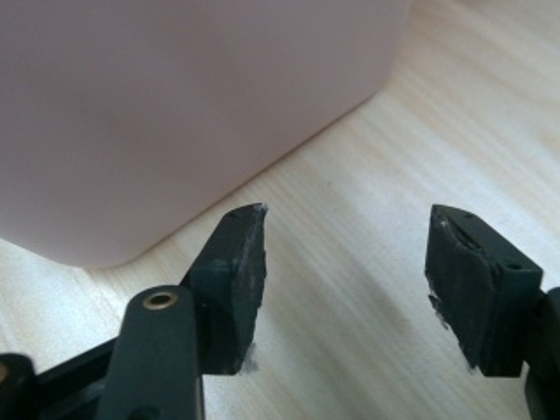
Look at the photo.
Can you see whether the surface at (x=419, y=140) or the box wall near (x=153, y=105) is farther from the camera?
The surface at (x=419, y=140) is deeper.

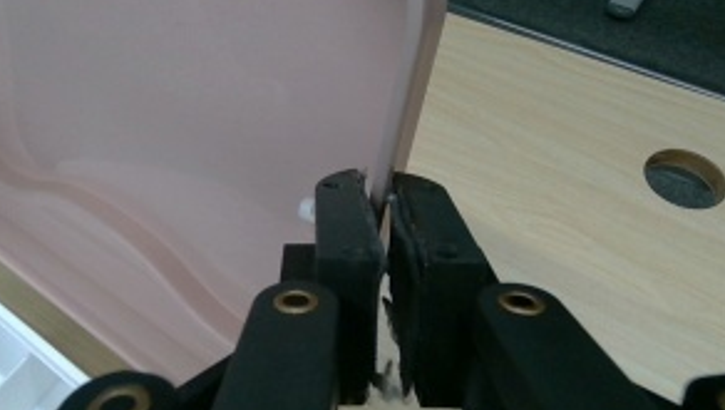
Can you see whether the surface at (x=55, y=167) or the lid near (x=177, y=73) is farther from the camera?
The surface at (x=55, y=167) is deeper.

